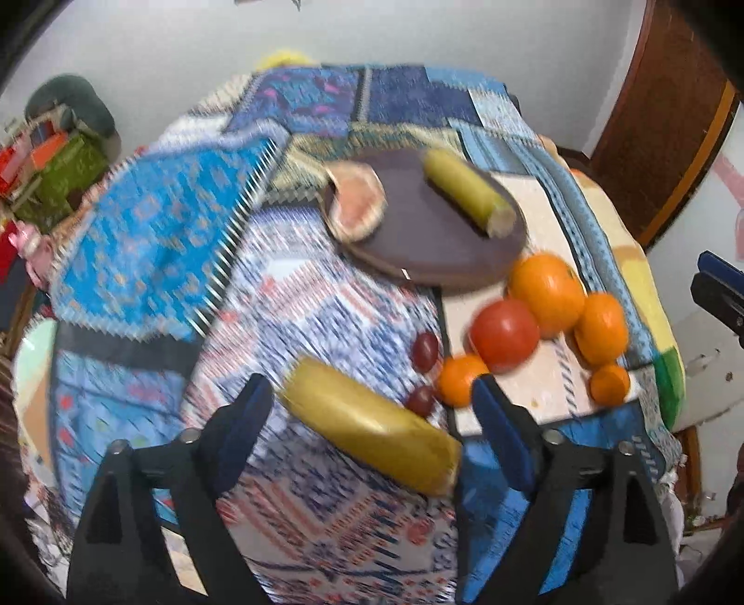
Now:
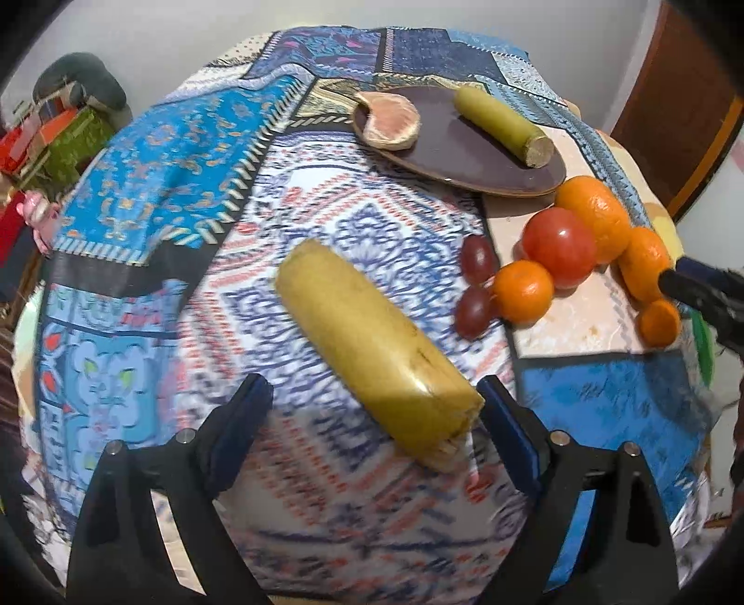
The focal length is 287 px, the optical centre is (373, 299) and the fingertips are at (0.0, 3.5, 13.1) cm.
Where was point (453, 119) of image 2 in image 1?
[421, 185]
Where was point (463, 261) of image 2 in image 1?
[415, 356]
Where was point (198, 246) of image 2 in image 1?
[190, 338]
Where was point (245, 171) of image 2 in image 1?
[224, 257]
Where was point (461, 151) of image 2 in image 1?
[423, 230]
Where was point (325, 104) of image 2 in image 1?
[298, 172]
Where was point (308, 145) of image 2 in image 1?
[280, 226]
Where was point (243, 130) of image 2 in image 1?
[221, 204]
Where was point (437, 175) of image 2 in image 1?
[396, 269]
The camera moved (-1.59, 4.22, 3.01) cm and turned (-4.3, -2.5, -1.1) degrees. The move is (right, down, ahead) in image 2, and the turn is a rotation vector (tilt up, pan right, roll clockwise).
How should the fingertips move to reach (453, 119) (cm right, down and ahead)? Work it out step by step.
Same point in image 1: (421, 185)
Lens distortion: too large to triangulate
Depth by eye ≈ 23.3 cm
Right of the camera ≈ 7.9 cm
Down from the camera ≈ -17.7 cm
From the fingertips = (right, down, depth) − fingertips = (7.9, -17.7, 23.3) − (0.0, 3.5, 13.1) = (7.9, -21.2, 10.2) cm
Would the fingertips close on that exact spot? no
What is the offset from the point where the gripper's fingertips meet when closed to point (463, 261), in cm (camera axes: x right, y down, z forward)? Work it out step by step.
Same point in image 1: (415, 356)
Lens distortion: small
With the camera's turn undone = (415, 356) rotated by (4.3, 2.5, 1.1) degrees = (426, 335)
Shift in y = 335 − 261 = 74 px
Pixels from centre = 335 − 299 = 36 px
Depth = (focal length × move down − pixels from centre × move ahead) / shift = (287 × 4.22 − 36 × 3.01) / 74 = (1211.14 − 108.36) / 74 = 1102.78 / 74 = 14.9 cm
Right of the camera ≈ 4.9 cm
Down from the camera ≈ -2.1 cm
From the fingertips = (right, down, depth) − fingertips = (4.9, -2.1, 14.9) − (0.0, 3.5, 13.1) = (4.9, -5.6, 1.8) cm
Would the fingertips close on that exact spot? no
